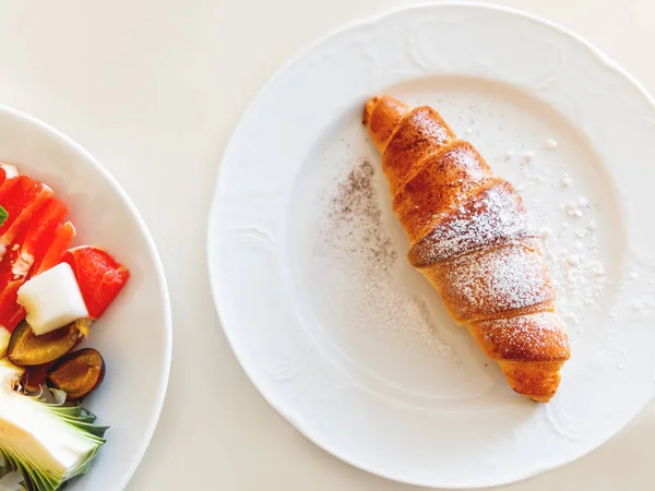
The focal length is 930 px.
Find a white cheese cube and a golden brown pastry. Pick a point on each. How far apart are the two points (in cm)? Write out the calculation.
White cheese cube: pixel (52, 299), depth ≈ 42.9 cm
Golden brown pastry: pixel (473, 242), depth ≈ 43.2 cm
Offset across the image ≈ 19.7 cm
Depth offset = 43.2 - 42.9 = 0.3 cm
Total distance = √(offset across the image² + depth offset²) = √(19.7² + 0.3²) = 19.7 cm
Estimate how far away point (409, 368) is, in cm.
46.0
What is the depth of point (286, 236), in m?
0.463
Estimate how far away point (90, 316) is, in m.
0.443
